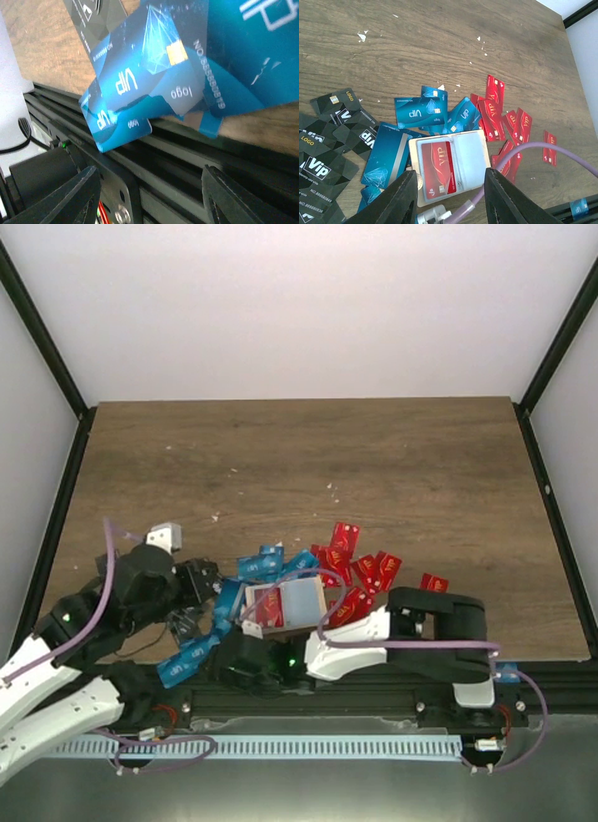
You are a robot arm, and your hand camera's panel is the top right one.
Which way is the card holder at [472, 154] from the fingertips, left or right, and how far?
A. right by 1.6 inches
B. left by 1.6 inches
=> A.
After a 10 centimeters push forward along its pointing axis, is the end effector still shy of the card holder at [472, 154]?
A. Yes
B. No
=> A.
